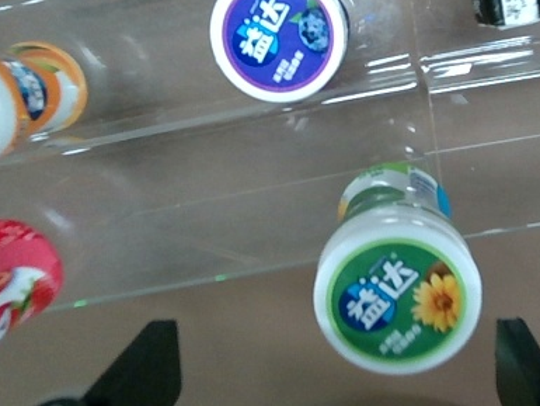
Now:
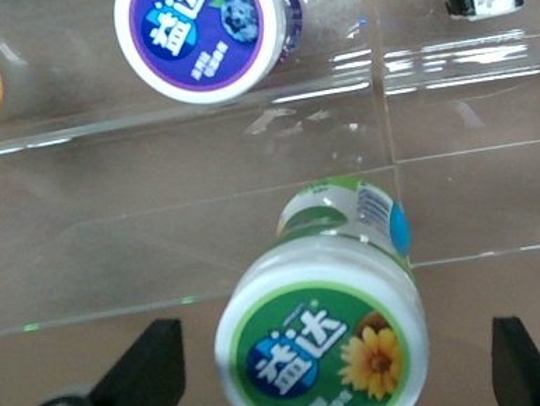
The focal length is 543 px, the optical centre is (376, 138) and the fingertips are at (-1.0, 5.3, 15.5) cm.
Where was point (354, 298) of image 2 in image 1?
[424, 251]
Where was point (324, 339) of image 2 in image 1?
[401, 283]
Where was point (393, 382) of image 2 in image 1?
[453, 318]
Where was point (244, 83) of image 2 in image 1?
[316, 85]
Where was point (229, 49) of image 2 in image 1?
[304, 57]
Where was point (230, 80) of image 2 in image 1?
[305, 83]
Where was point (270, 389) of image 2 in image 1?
[357, 325]
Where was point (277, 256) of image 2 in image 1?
[359, 221]
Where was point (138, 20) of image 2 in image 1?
[230, 34]
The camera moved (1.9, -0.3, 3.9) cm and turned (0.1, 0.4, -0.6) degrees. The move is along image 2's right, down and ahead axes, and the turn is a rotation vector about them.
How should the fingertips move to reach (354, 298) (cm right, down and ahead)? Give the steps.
Same point in image 1: (424, 251)
Lens distortion: small
With the camera's turn undone = (424, 251) rotated by (-0.1, -0.4, 0.6) degrees = (419, 252)
Disparity in x = 419 - 354 = 65 px
Pixels from centre = 419 - 376 = 43 px
Depth = (focal length × move right - pixels from centre × move ahead) / disparity = (543 × 1.9 - 43 × 3.9) / 65 = (1031.7 - 167.7) / 65 = 864 / 65 = 13.3 cm
Right of the camera = (x - centre x) × depth / focal length = (354 - 376) × 13.3 / 543 = -0.5 cm
Down from the camera = (y - centre y) × depth / focal length = (298 - 138) × 13.3 / 543 = 3.9 cm
Offset = (right, down, depth) - fingertips = (-0.5, 3.9, 13.3) - (-1.0, 5.3, 15.5) = (0.5, -1.4, -2.2) cm
Is that point where the fingertips would close? maybe
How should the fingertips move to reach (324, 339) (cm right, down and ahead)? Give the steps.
Same point in image 1: (401, 283)
Lens distortion: small
With the camera's turn undone = (401, 283) rotated by (-0.1, -0.4, 0.6) degrees = (396, 284)
Disparity in x = 396 - 324 = 72 px
Pixels from centre = 396 - 376 = 20 px
Depth = (focal length × move right - pixels from centre × move ahead) / disparity = (543 × 1.9 - 20 × 3.9) / 72 = (1031.7 - 78) / 72 = 953.7 / 72 = 13.2 cm
Right of the camera = (x - centre x) × depth / focal length = (324 - 376) × 13.2 / 543 = -1.3 cm
Down from the camera = (y - centre y) × depth / focal length = (339 - 138) × 13.2 / 543 = 4.9 cm
Offset = (right, down, depth) - fingertips = (-1.3, 4.9, 13.2) - (-1.0, 5.3, 15.5) = (-0.3, -0.4, -2.3) cm
Is that point where the fingertips would close? yes
